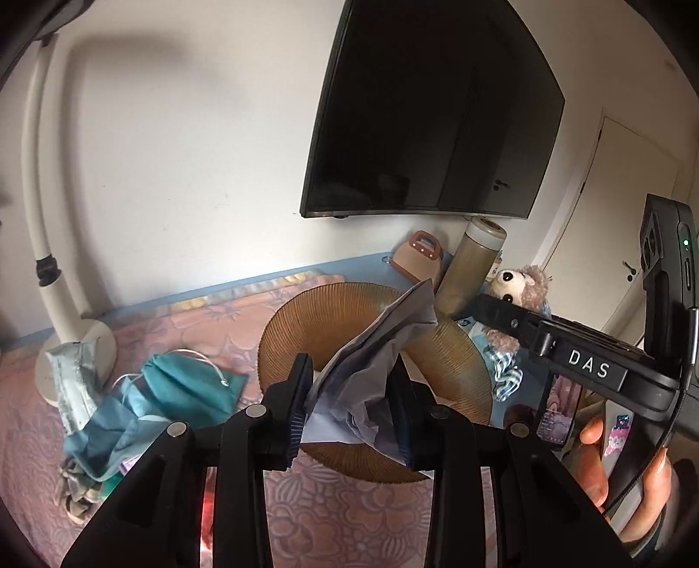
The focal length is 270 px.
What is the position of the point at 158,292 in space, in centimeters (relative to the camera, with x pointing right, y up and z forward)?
(-30.5, -0.1, 35.8)

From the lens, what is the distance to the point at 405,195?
405mm

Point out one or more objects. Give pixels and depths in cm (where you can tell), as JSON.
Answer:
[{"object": "teal drawstring pouch", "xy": [192, 386], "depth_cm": 24.5}, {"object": "amber bowl", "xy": [305, 337], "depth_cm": 32.7}, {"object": "desk", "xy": [358, 524]}, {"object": "crumpled grey-lilac cloth", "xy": [372, 372], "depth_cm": 9.2}]

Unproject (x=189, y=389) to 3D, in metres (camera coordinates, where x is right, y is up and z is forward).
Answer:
(-0.171, -0.106, 0.242)

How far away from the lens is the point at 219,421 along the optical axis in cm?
23.1

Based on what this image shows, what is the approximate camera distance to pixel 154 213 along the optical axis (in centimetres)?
28.8

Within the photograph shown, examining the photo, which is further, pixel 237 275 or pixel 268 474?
pixel 237 275

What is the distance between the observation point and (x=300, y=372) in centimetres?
10.2

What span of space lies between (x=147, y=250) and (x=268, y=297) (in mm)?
208

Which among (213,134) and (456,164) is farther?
(456,164)

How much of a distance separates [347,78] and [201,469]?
345 mm

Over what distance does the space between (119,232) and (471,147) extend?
0.60 meters

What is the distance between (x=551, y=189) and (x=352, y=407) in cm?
197.3

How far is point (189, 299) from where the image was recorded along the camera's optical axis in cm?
37.2

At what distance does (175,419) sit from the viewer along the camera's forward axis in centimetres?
21.2

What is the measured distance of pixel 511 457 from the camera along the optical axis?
0.175 feet

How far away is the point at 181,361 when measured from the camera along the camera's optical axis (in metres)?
0.26

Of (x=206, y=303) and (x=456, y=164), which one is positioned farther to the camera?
(x=456, y=164)
